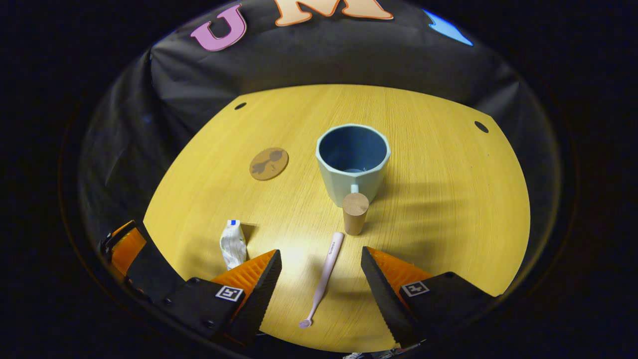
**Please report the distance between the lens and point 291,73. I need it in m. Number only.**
0.453

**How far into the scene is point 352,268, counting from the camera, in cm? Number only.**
17.5

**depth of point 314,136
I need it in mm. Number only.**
317

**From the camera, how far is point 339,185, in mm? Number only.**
164

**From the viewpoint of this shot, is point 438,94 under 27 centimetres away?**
No.

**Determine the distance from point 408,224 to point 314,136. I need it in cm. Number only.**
25.3

